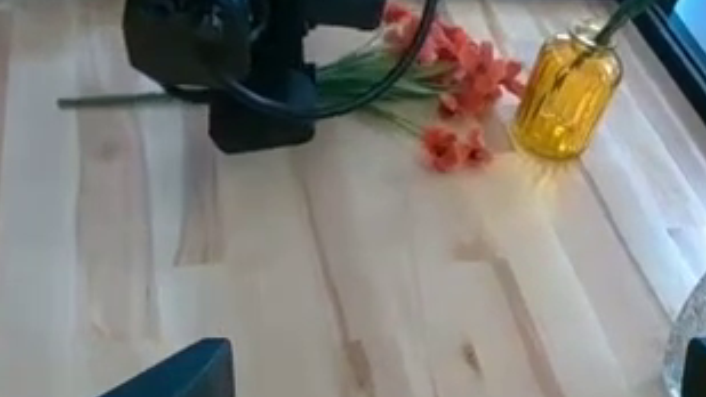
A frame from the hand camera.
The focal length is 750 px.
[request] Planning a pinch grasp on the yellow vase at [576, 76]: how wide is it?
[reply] 2.3 in.
